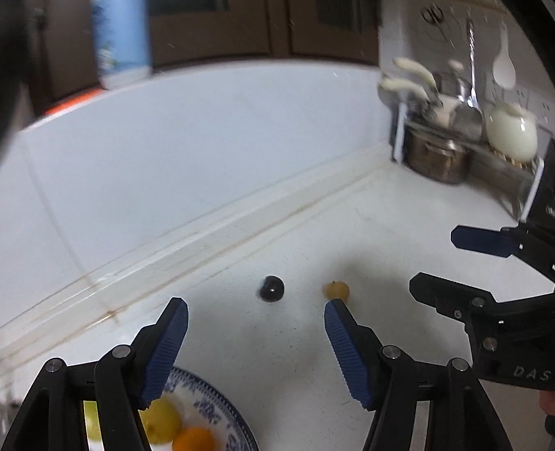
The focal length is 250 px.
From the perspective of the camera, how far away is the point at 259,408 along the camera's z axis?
0.601 feet

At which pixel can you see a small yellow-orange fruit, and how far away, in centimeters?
(336, 289), 27.1 centimeters

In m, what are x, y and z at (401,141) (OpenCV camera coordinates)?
(0.328, -0.221, 0.579)

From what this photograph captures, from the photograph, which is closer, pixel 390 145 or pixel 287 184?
pixel 287 184

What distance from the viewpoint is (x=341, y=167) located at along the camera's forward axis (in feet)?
1.58

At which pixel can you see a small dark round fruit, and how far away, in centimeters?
(271,289), 27.3 centimeters

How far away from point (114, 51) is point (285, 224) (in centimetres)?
34.3

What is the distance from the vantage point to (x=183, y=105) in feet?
0.79

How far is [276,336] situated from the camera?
0.812 feet

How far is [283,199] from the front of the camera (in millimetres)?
397

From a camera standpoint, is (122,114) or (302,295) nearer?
(122,114)

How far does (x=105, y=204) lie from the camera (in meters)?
0.22

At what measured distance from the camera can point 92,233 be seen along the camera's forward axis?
224mm

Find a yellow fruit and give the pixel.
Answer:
(163,421)

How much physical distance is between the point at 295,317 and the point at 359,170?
14.97 inches

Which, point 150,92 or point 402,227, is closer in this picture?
point 150,92

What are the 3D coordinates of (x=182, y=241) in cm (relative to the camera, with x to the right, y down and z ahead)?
(-12.2, 2.0, 31.0)

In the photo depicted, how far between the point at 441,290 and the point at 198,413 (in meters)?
0.21

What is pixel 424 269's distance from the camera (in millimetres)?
315

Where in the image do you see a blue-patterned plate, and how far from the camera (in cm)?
(237, 439), 14.8 cm

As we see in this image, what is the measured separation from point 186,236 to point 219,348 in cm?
15.2
